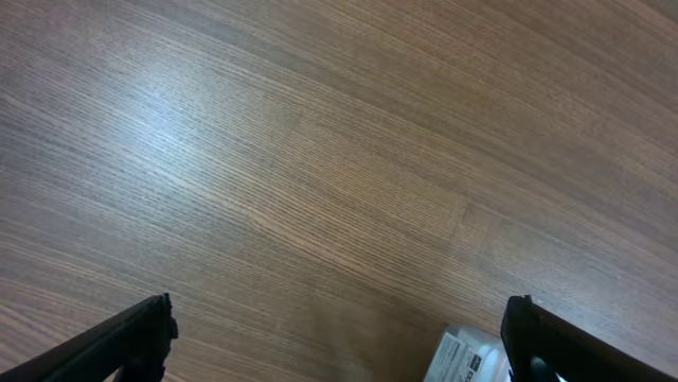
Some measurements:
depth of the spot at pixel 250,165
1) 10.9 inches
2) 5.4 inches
1)
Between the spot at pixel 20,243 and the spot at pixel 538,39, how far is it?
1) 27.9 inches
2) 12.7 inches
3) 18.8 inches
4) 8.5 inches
3)
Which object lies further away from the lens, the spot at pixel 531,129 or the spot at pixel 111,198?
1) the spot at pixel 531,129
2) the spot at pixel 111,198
1)
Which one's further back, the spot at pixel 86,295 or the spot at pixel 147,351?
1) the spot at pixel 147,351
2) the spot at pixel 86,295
2)
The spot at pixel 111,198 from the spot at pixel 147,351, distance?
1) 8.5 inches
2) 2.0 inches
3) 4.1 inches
1)
